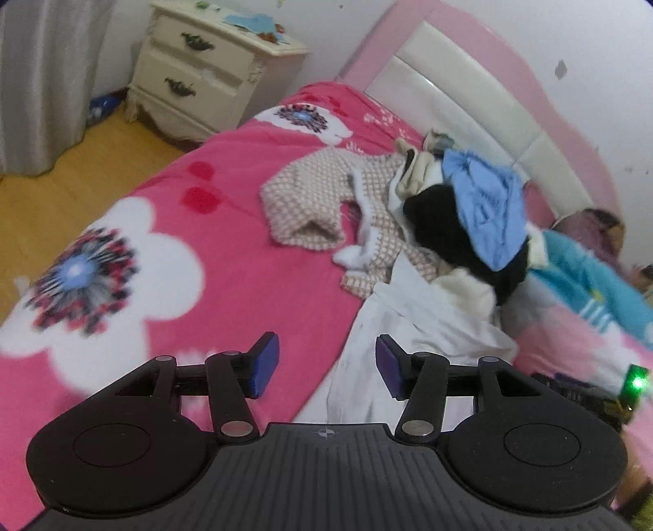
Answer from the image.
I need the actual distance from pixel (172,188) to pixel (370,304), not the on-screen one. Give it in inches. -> 12 inches or so.
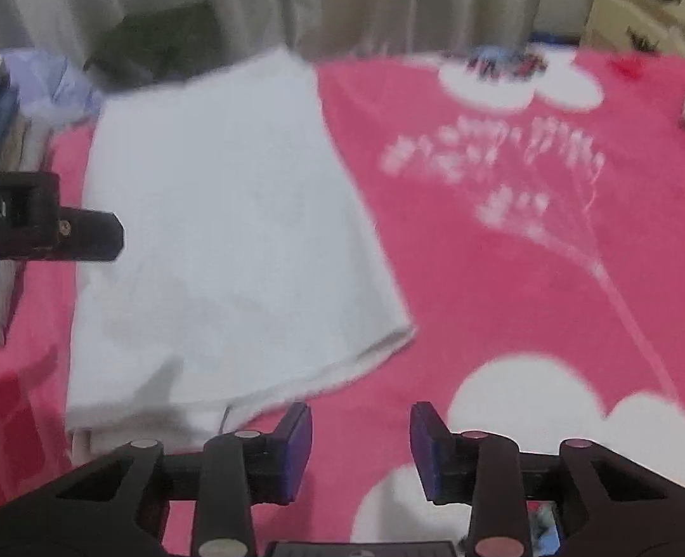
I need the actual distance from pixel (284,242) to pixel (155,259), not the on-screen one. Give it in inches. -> 4 inches or so.
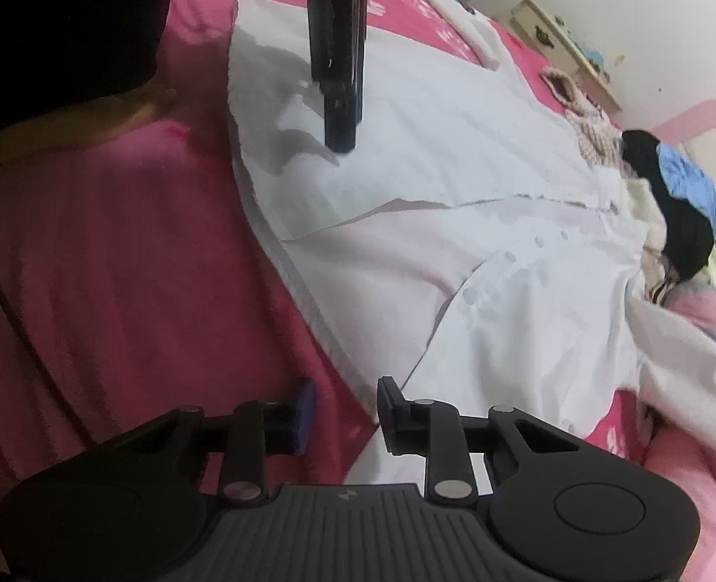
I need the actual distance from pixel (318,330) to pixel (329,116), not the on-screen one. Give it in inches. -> 5 inches or so.
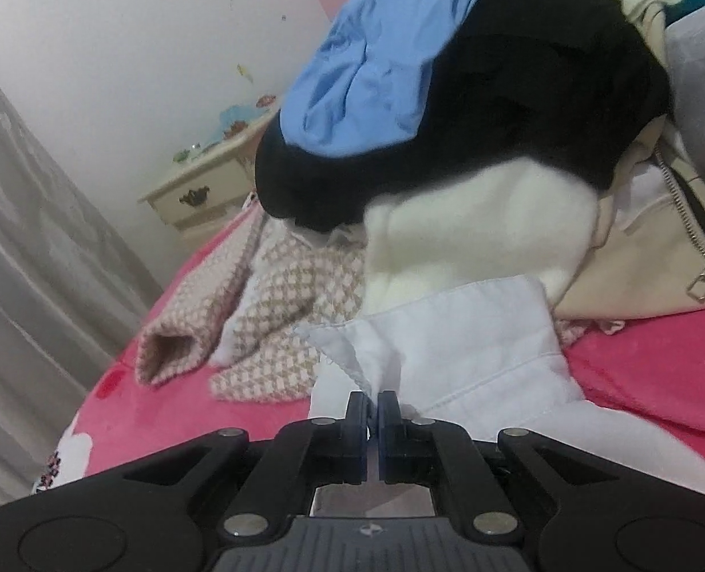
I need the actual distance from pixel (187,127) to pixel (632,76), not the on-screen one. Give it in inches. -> 53 inches or so.
